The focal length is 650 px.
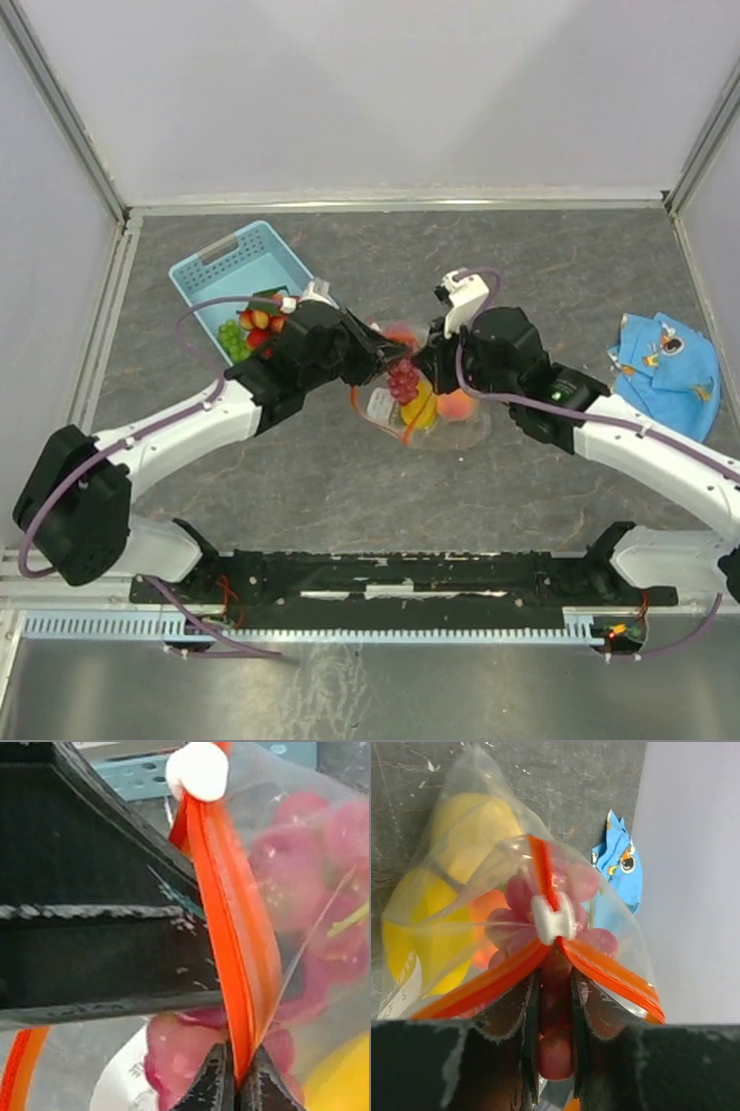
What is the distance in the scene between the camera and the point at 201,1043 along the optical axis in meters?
0.167

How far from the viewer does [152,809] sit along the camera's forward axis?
41.0 cm

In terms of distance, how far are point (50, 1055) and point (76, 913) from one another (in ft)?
0.834

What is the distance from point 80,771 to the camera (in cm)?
14.9

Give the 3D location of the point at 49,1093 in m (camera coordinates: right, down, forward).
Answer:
(-0.076, 0.095, 0.372)

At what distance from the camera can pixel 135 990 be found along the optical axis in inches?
5.87

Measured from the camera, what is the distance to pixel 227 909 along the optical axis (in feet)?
0.482

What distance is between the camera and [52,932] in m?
0.145

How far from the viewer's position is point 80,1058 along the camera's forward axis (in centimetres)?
37.3

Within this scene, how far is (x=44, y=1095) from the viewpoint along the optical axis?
14.65 inches

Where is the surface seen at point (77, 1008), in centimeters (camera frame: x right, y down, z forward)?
(-2.3, 1.8, 14.2)

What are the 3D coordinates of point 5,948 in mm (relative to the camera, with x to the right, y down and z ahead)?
(-37, 5, 141)

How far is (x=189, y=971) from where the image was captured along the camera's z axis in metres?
0.154
